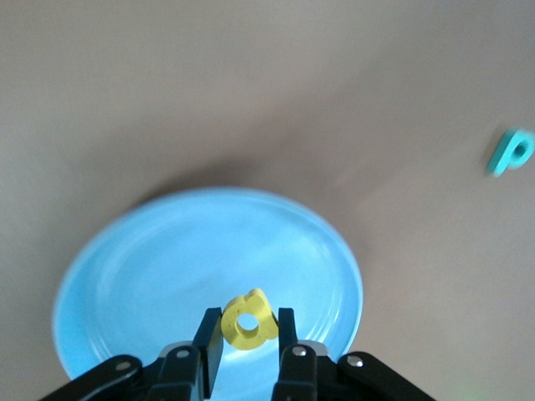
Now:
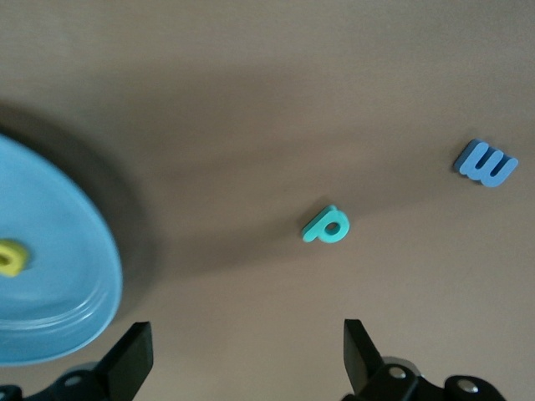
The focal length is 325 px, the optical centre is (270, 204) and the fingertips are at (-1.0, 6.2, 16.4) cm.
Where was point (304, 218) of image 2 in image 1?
[487, 154]
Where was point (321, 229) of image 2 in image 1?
[509, 156]
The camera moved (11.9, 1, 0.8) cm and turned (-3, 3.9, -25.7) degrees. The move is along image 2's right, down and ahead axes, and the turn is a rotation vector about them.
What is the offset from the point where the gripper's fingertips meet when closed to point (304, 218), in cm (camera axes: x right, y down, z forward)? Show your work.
In image 1: (487, 154)
Lens distortion: small
Corrected for the turn = (487, 154) rotated by (3, -3.9, 25.7) degrees = (461, 230)
Disparity in x = 461 - 304 = 157 px
Pixels from centre = 461 - 270 = 191 px
Depth = (focal length × move right - pixels from centre × move ahead) / disparity = (325 × 11.9 - 191 × 0.8) / 157 = (3867.5 - 152.8) / 157 = 3714.7 / 157 = 23.7 cm
Right of the camera = (x - centre x) × depth / focal length = (304 - 270) × 23.7 / 325 = 2.5 cm
Down from the camera = (y - centre y) × depth / focal length = (218 - 204) × 23.7 / 325 = 1.0 cm
Offset = (right, down, depth) - fingertips = (2.5, 1.0, 23.7) - (-1.0, 6.2, 16.4) = (3.5, -5.2, 7.3) cm
Between the fingers? no
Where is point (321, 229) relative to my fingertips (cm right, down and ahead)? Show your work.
In image 1: (509, 156)
Lens distortion: small
Corrected for the turn = (509, 156) rotated by (3, -3.9, 25.7) degrees = (478, 241)
Disparity in x = 478 - 321 = 157 px
Pixels from centre = 478 - 270 = 208 px
Depth = (focal length × move right - pixels from centre × move ahead) / disparity = (325 × 11.9 - 208 × 0.8) / 157 = (3867.5 - 166.4) / 157 = 3701.1 / 157 = 23.6 cm
Right of the camera = (x - centre x) × depth / focal length = (321 - 270) × 23.6 / 325 = 3.7 cm
Down from the camera = (y - centre y) × depth / focal length = (229 - 204) × 23.6 / 325 = 1.8 cm
Offset = (right, down, depth) - fingertips = (3.7, 1.8, 23.6) - (-1.0, 6.2, 16.4) = (4.7, -4.4, 7.2) cm
Between the fingers? no
